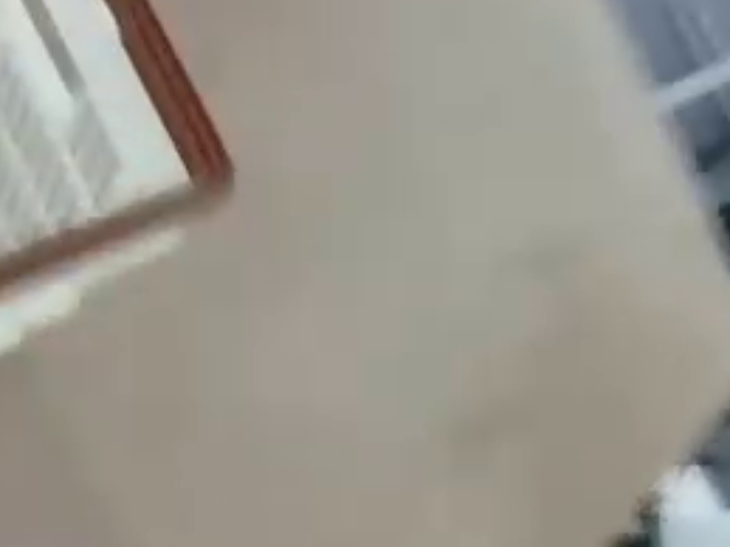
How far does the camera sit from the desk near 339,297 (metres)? That's 0.684 m.
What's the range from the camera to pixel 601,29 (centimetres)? It's about 106.4 cm away.
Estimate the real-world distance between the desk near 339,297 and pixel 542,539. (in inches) Straight line: 9.8 in.
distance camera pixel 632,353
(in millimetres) Pixel 632,353 sits about 914 mm away.
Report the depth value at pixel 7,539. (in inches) Roughly 18.7 in from the viewpoint.
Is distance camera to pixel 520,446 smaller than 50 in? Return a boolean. True
